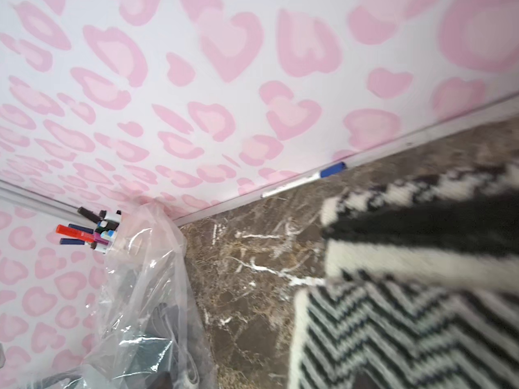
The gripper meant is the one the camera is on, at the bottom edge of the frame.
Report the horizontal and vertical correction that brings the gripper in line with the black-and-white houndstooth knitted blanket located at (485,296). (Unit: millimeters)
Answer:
Roughly 87 mm to the right and 19 mm up.
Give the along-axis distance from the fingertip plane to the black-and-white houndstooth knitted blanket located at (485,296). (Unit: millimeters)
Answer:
Roughly 23 mm ahead of the tips.
